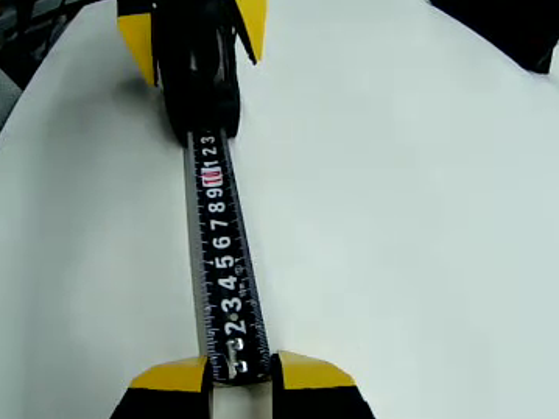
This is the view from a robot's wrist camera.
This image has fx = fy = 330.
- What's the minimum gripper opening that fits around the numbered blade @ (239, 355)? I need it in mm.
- 23 millimetres
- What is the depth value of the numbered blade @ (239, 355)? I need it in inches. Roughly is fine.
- 5 inches
